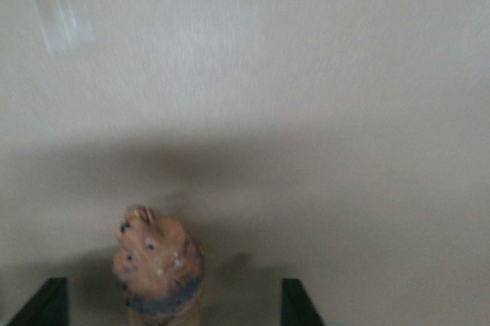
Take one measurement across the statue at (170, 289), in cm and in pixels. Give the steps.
Real span ~ 2.9 cm
Endpoints: (122, 289), (203, 289)
Apparent span = 203 - 122 = 81 px
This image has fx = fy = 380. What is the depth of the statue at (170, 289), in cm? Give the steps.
Distance from the camera = focal length * real span / apparent span = 380 * 2.9 / 81 = 13.6 cm
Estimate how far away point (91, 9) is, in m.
0.18
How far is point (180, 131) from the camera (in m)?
0.19
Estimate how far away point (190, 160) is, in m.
0.19
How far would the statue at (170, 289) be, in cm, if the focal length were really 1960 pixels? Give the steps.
Distance from the camera = focal length * real span / apparent span = 1960 * 2.9 / 81 = 70.2 cm
